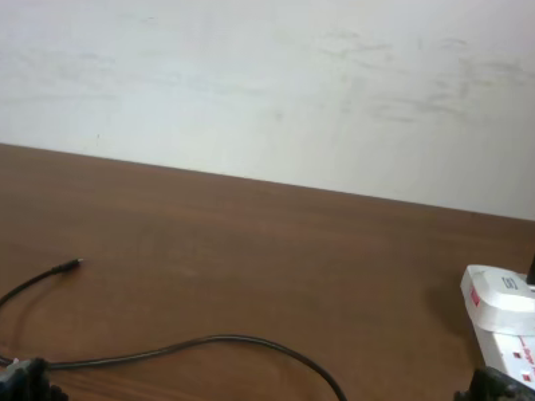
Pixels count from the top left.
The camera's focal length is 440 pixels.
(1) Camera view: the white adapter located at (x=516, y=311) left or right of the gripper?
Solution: Right, no doubt.
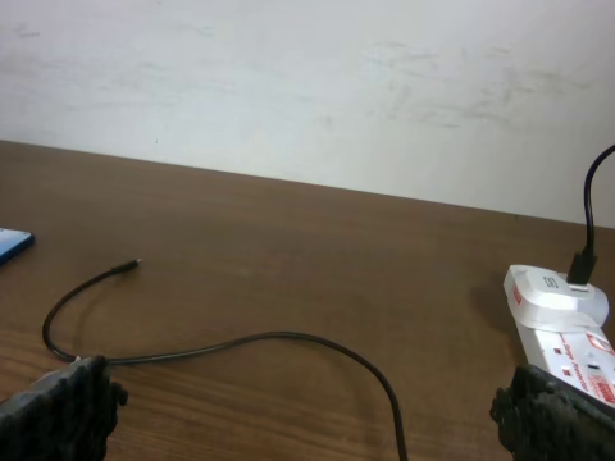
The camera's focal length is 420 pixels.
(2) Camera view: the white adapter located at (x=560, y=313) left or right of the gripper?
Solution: Right, no doubt.
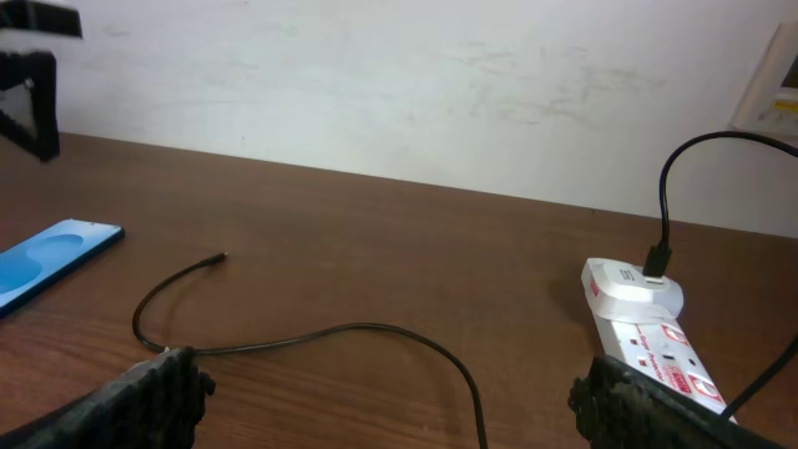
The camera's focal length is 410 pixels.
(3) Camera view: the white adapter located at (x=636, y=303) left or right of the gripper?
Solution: Right, no doubt.
